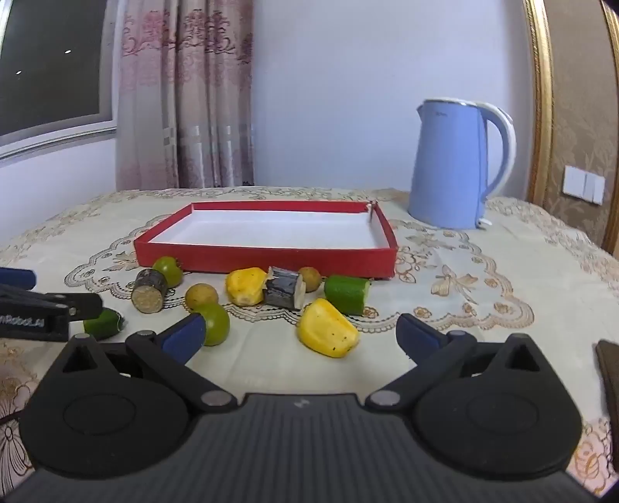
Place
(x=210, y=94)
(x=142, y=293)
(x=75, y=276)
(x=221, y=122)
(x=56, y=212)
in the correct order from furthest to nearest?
(x=221, y=122)
(x=210, y=94)
(x=56, y=212)
(x=75, y=276)
(x=142, y=293)

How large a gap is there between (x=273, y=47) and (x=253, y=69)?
0.158 metres

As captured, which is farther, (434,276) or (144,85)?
(144,85)

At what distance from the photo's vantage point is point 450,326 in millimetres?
229

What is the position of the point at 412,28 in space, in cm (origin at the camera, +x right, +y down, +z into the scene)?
(43.5, -84.1, 82.0)

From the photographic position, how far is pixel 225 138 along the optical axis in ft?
3.868

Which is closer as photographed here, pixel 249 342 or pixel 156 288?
pixel 249 342

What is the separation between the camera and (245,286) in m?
0.264

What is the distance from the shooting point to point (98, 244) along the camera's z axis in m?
0.402

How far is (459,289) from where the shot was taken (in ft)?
0.922

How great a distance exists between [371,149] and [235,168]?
1.974ft

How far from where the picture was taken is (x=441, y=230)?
17.57 inches

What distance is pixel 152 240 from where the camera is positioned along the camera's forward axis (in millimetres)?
358

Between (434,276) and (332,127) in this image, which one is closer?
(434,276)

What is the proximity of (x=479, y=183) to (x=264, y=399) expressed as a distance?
1.682 ft

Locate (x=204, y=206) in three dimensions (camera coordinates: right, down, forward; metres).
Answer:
(-0.168, -0.068, 0.483)

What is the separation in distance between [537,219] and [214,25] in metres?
1.350

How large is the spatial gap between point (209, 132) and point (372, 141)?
2.189ft

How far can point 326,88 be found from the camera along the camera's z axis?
1126 mm

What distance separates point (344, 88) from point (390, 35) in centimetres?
31.7

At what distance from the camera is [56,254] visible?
0.363 meters

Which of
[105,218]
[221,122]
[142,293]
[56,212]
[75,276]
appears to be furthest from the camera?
[221,122]

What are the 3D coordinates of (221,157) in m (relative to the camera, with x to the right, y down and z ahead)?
(-0.349, -0.388, 1.200)
